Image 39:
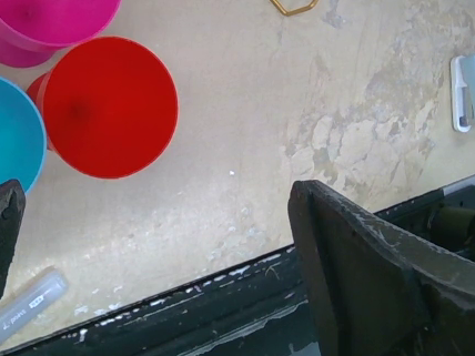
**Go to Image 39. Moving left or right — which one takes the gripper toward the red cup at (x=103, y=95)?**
left

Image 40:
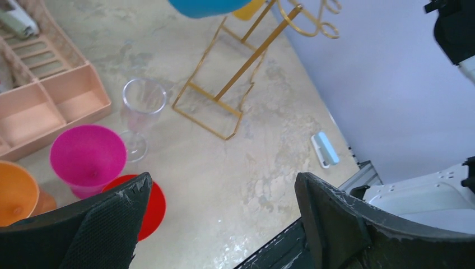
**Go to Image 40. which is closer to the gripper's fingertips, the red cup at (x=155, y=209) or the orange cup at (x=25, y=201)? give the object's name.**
the red cup

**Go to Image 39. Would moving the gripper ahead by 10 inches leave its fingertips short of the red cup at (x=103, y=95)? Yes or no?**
no

